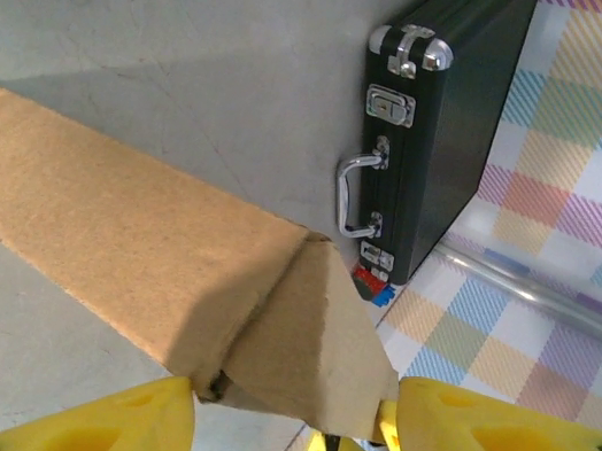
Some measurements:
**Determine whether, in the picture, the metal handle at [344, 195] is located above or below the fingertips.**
above

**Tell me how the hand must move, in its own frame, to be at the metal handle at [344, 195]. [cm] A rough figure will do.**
right by 5; down by 8; forward by 32

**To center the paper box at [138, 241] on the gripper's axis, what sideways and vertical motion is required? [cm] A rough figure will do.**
left by 4; up by 2

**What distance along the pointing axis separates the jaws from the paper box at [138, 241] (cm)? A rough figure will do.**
3

